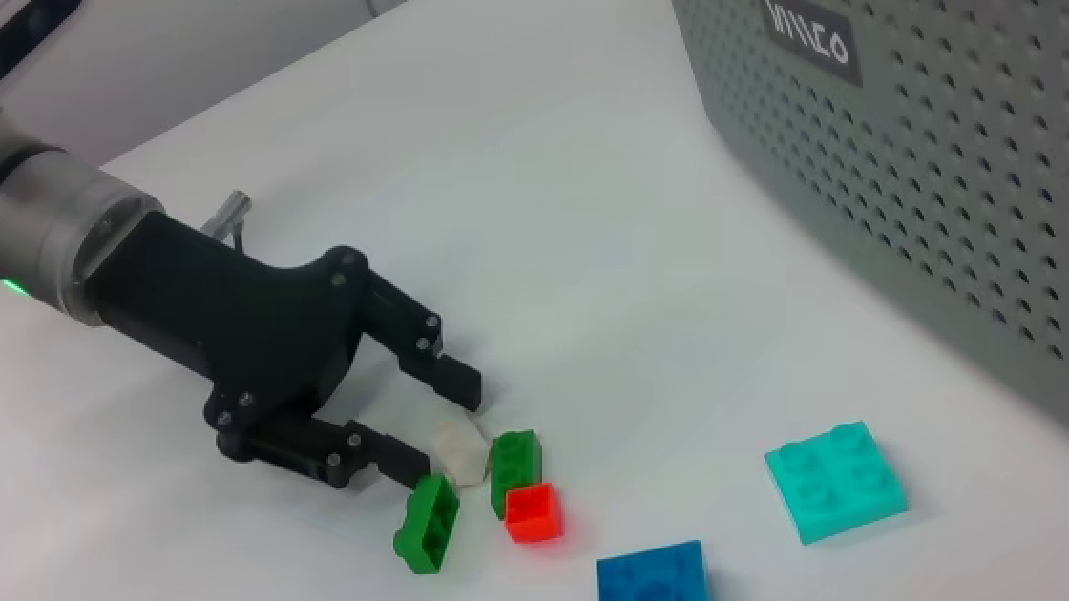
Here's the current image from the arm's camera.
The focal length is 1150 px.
the teal block located at (838, 485) depth value	344 millimetres
point-to-point distance the red block located at (533, 514)–the teal block located at (838, 485)	96 millimetres
the red block located at (533, 514) z distance from camera	378 millimetres
required jaw opening for the red block located at (533, 514)	19 millimetres
